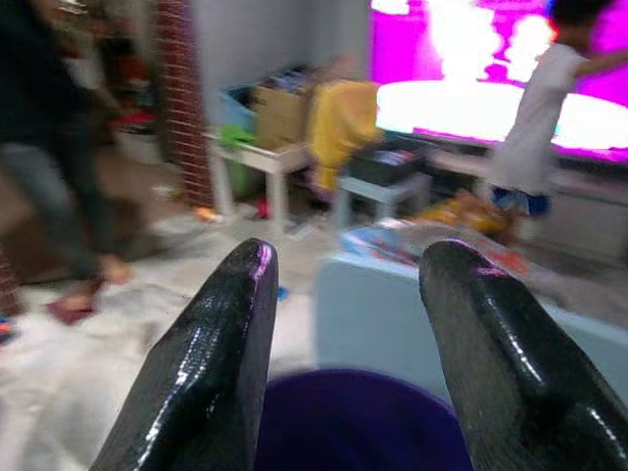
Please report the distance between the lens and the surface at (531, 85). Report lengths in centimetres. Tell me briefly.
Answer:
It's roughly 112.3 centimetres from the lens.
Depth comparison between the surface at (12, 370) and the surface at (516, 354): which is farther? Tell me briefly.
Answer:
The farther one is the surface at (12, 370).
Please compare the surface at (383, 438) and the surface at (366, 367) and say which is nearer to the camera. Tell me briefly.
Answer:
The nearer one is the surface at (383, 438).
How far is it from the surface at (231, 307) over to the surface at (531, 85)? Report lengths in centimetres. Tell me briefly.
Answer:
approx 129.7 centimetres
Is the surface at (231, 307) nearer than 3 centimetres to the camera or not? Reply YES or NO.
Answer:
NO
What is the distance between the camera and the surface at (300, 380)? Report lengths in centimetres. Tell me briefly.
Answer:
36.5 centimetres, roughly.
